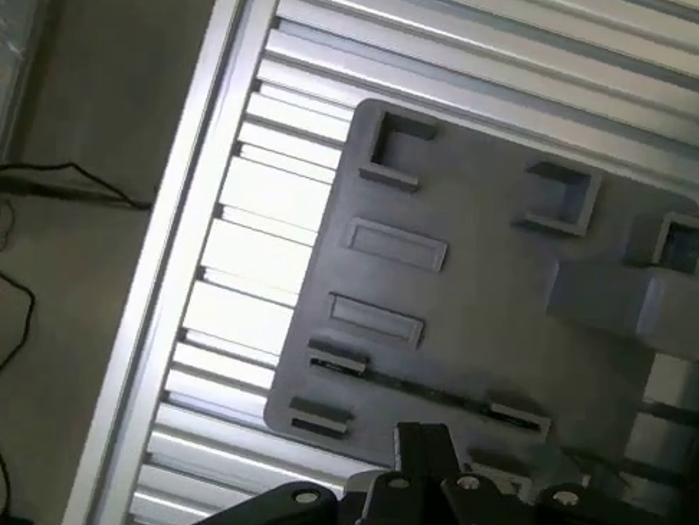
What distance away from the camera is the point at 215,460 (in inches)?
13.79

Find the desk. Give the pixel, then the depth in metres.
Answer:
(250, 216), 0.351 metres

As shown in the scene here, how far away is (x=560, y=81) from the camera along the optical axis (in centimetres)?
33.9

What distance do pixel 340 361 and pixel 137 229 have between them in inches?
38.50

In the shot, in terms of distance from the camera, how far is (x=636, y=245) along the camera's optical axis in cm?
31.7

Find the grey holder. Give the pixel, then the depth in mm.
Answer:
[494,275], 333 mm

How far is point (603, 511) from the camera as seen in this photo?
0.095 meters

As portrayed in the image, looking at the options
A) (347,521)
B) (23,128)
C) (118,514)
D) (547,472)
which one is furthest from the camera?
(23,128)

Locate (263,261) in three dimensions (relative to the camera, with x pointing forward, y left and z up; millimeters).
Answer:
(348, 52, 1)

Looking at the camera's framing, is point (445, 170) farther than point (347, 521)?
Yes

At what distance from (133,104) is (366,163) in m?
1.020

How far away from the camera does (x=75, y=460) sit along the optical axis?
1.199 meters

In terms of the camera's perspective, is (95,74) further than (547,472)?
Yes

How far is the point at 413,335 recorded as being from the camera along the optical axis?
12.85 inches

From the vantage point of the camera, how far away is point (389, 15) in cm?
34.4

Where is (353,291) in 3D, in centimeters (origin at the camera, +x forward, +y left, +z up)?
(33.7, -0.2, -1.7)

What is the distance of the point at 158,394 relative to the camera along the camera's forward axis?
35.2cm

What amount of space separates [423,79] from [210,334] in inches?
7.97

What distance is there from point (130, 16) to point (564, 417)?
3.878ft
